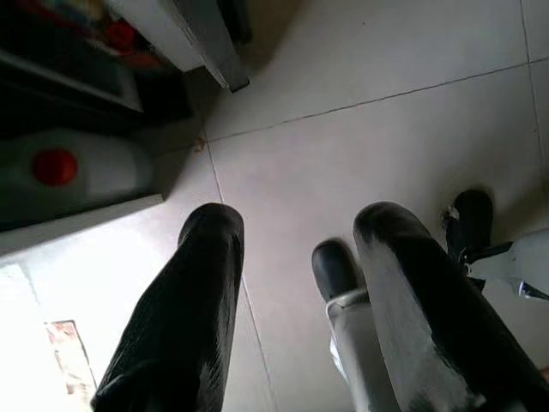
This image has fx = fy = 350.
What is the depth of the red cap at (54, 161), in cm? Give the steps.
True size ~ 4.8 cm
Edge pixels: (54, 148), (54, 186)
Apparent size = 186 - 148 = 38 px
Depth = focal length * true size / apparent size = 350 * 4.8 / 38 = 44.2 cm
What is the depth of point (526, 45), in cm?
63.6
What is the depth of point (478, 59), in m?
0.639
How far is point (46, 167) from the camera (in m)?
0.426
